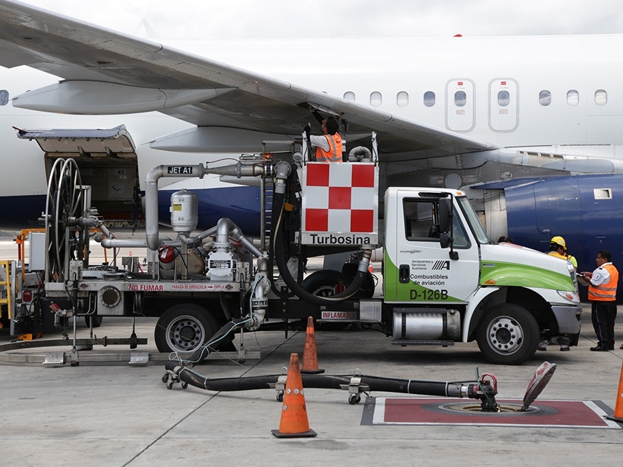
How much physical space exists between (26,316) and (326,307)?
4926 mm

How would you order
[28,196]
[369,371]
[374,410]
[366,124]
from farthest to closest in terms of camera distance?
[28,196], [366,124], [369,371], [374,410]

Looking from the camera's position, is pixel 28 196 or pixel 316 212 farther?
pixel 28 196

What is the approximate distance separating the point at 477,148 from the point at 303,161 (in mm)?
4257

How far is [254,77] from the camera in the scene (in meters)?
11.0

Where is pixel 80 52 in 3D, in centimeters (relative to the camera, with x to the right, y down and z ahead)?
(-270, -211, 1023)

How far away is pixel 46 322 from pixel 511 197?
733 centimetres

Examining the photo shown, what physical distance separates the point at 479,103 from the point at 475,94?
0.55 ft

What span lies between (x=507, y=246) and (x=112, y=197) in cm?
841

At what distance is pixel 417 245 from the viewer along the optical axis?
10909 mm

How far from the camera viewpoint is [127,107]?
1131 centimetres

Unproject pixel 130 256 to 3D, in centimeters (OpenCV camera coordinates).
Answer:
(-289, 37, 1402)

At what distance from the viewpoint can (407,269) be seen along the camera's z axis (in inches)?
429

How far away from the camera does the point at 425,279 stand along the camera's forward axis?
1086 centimetres

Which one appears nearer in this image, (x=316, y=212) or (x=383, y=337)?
(x=316, y=212)

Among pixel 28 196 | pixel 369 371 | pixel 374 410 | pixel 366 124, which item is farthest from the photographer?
pixel 28 196

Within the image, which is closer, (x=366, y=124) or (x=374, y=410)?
(x=374, y=410)

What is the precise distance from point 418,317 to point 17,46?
5.73m

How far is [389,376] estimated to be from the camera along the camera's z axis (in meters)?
10.1

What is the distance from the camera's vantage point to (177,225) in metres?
12.1

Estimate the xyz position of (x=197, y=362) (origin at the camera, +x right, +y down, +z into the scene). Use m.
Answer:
(-1.39, 1.59, 10.75)

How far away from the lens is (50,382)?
9848mm

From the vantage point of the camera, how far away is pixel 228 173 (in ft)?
37.8
